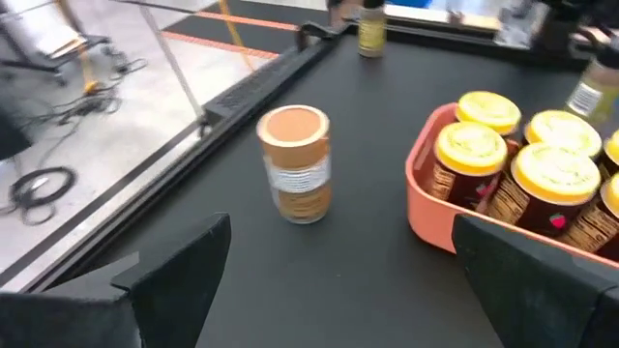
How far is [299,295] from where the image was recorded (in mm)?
281

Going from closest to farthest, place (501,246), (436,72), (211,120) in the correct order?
(501,246), (436,72), (211,120)

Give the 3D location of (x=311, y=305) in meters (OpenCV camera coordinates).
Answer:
(0.000, 0.113, 0.274)

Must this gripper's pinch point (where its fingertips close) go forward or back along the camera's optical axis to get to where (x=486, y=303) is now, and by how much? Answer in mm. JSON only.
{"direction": "back", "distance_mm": 20}

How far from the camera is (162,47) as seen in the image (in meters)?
2.621

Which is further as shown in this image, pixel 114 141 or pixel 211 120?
pixel 114 141

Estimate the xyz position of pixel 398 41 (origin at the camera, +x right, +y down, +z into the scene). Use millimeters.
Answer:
(169, -266, 609)

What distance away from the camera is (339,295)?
27.8 cm

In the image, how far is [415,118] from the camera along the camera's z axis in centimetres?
44.3

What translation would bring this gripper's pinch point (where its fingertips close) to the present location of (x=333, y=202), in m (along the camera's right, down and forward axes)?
(0.013, 0.009, 0.241)

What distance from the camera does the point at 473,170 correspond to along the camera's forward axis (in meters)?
0.232

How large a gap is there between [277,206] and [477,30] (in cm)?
52.5

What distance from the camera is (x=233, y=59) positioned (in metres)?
2.438

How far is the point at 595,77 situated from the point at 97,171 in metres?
1.989

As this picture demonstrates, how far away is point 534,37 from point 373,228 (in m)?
0.469

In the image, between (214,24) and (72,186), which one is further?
(214,24)

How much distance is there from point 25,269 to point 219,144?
1.451 metres

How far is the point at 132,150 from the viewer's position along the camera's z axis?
1.775 metres

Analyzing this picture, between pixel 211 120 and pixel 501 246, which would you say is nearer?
pixel 501 246

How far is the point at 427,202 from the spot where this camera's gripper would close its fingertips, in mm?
164

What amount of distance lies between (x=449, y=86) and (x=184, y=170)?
0.412 m

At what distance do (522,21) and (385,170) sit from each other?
464 millimetres

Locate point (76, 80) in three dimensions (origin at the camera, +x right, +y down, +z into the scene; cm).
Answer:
(-178.1, -73.2, 234.7)

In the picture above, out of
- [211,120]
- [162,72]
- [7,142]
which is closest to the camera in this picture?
[211,120]

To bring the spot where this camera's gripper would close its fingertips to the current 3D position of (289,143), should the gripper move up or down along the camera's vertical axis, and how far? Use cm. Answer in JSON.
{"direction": "up", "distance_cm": 4.6}

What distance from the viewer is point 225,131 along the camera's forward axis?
1.427ft

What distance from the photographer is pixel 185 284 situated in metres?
0.077
